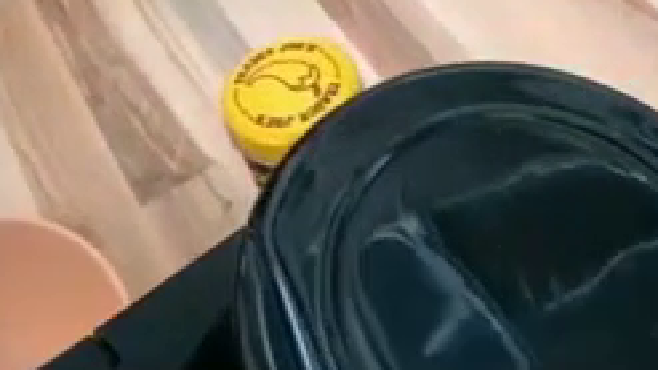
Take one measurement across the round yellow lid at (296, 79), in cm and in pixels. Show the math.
Real size ~ 5.0 cm
Edges: (231, 140), (337, 42)
Apparent size = sqrt((337 - 231)**2 + (140 - 42)**2) = 144 px
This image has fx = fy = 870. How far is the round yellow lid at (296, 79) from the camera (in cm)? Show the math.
Depth = focal length * real size / apparent size = 870 * 5.0 / 144 = 30.2 cm
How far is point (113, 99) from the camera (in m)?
0.452
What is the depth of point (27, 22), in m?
0.496
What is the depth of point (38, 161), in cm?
43.5
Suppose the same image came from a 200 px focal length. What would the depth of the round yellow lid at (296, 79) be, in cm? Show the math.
Depth = focal length * real size / apparent size = 200 * 5.0 / 144 = 6.9 cm
